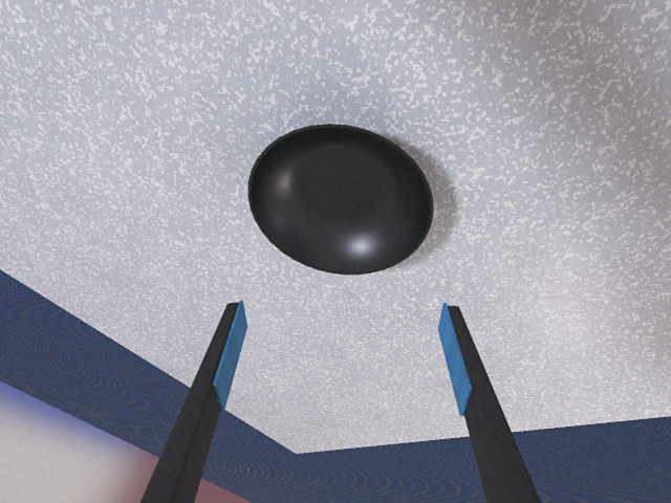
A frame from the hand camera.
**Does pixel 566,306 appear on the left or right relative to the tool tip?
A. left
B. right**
B. right

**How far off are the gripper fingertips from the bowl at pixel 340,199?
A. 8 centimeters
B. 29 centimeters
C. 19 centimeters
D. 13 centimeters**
B. 29 centimeters

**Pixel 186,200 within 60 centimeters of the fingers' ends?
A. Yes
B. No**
A. Yes

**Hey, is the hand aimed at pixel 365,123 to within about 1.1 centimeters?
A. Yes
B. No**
B. No

